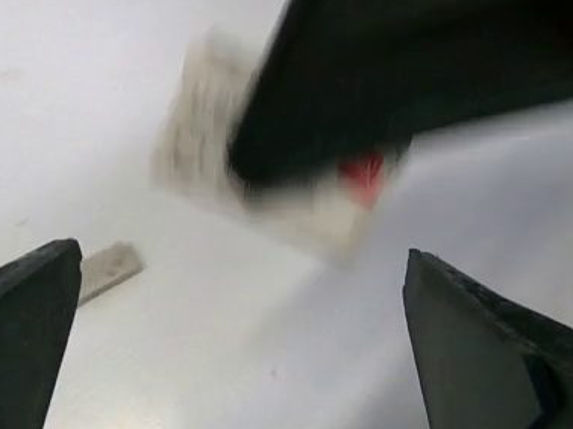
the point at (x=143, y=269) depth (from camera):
355 millimetres
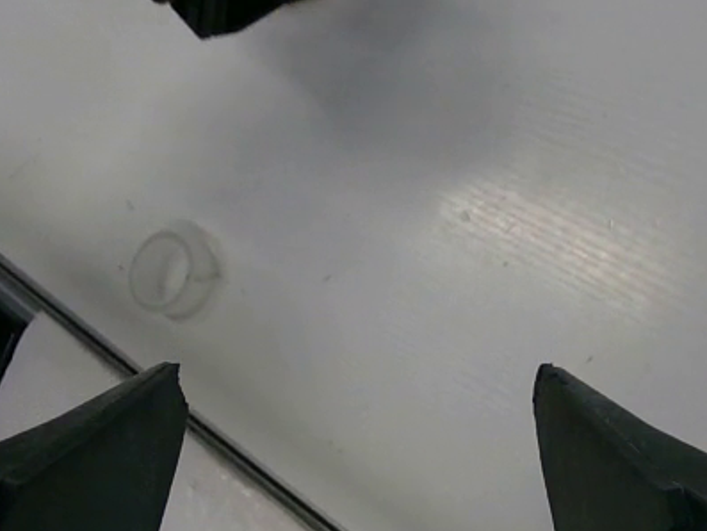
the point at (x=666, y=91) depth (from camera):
306 millimetres
